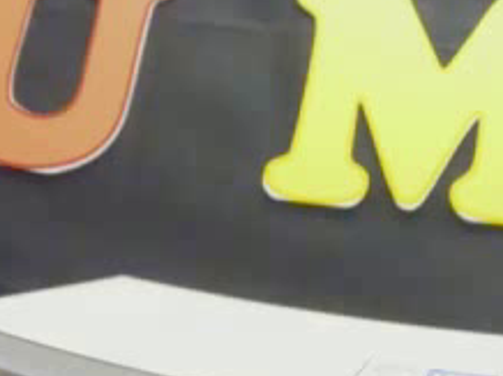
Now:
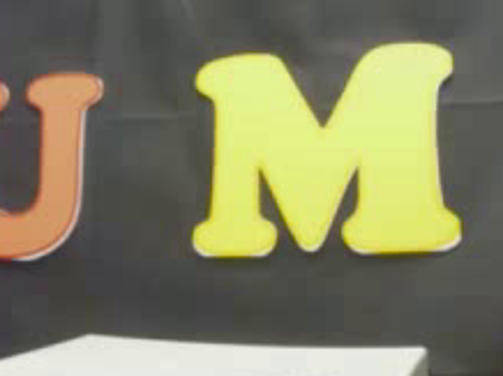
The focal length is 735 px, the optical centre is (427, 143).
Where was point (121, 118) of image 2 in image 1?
[196, 21]
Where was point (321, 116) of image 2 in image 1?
[443, 55]
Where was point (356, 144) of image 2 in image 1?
[479, 93]
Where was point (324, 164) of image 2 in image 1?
[438, 111]
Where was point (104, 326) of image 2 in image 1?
[137, 266]
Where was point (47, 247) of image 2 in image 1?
[75, 161]
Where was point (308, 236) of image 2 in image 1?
[406, 191]
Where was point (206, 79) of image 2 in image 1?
out of view
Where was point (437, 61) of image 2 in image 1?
out of view
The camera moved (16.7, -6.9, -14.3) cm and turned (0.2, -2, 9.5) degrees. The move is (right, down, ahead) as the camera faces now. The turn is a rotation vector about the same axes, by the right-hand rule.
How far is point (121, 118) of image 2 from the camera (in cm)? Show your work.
In image 1: (196, 21)
Lens distortion: too large to triangulate
Depth ≈ 94.8 cm
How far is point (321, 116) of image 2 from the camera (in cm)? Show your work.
In image 1: (443, 55)
Lens distortion: too large to triangulate
Depth ≈ 93.5 cm
